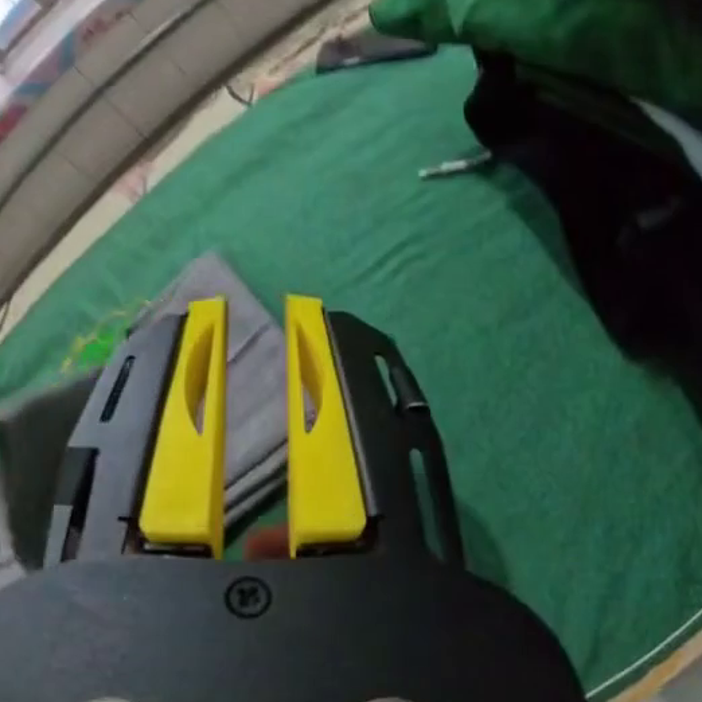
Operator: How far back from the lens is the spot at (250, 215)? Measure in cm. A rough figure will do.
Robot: Looks like 40 cm.
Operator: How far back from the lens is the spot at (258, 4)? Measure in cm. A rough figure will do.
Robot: Looks like 84 cm.
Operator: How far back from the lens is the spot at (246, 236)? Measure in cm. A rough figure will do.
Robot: Looks like 39 cm.
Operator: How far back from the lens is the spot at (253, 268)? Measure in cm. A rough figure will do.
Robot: Looks like 37 cm.
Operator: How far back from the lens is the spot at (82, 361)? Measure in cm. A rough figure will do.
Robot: Looks like 44 cm.
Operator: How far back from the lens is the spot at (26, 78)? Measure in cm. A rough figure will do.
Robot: Looks like 63 cm.
